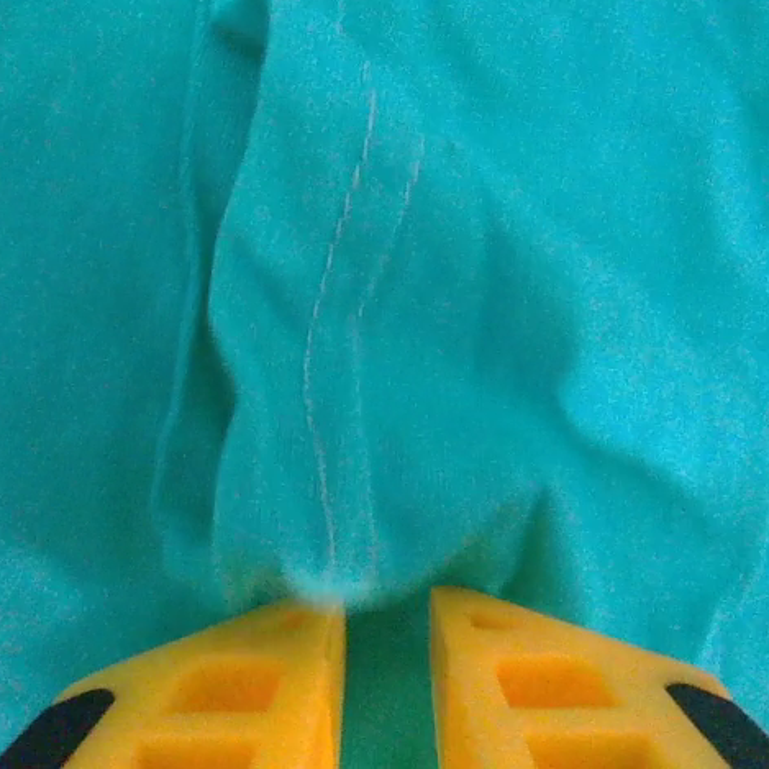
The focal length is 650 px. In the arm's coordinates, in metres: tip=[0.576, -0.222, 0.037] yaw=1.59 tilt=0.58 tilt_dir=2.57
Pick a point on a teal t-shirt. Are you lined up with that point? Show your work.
Teal t-shirt: at (359, 392)
Going straight down, the gripper lands at: (386, 620)
Offset right in the picture ≈ -0.004 m
Offset up in the picture ≈ 0.033 m
Picture right, in the arm's axes = (cos(yaw), sin(yaw)) = (cos(1.59), sin(1.59)) = (-0.019, 1.000)
Picture up, in the arm's axes = (-sin(yaw), cos(yaw)) = (-1.000, -0.019)
Move = offset right × picture right + offset up × picture up = -0.004 × (-0.019, 1.000) + 0.033 × (-1.000, -0.019) = (-0.033, -0.005) m
New position = tip + move = (0.576, -0.222) + (-0.033, -0.005) = (0.543, -0.227) m
Length of the move = √((-0.033)² + (-0.005)²) = 0.033 m
Lined up (within 0.02 m)? 0.033 ≥ 0.02, so no
